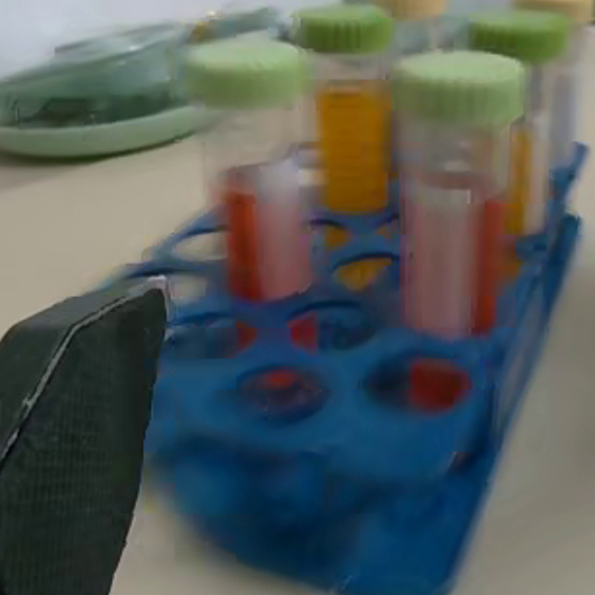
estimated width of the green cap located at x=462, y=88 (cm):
3.3
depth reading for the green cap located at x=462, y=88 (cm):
18.9
